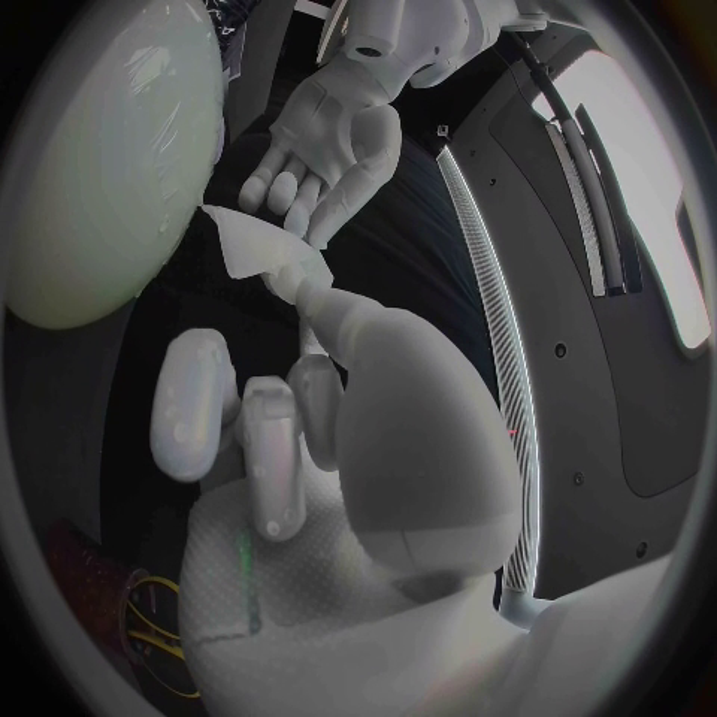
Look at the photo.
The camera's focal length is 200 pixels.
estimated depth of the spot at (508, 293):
115.4 cm
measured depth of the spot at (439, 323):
102.2 cm
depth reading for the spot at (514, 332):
107.1 cm
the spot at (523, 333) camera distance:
102.4 cm
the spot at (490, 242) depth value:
133.5 cm
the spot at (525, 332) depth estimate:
101.5 cm
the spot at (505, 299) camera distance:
116.7 cm
